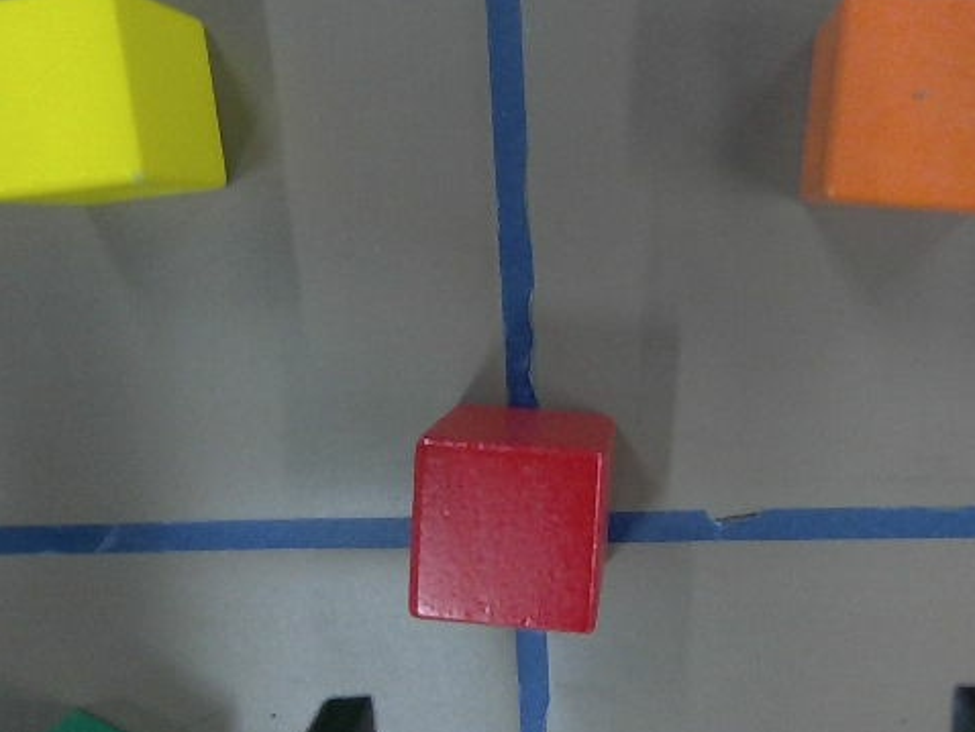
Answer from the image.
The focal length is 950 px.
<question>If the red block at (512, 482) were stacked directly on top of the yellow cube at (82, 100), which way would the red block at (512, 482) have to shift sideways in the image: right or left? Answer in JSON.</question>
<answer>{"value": "left"}</answer>
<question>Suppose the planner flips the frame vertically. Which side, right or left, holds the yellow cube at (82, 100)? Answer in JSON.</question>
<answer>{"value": "left"}</answer>
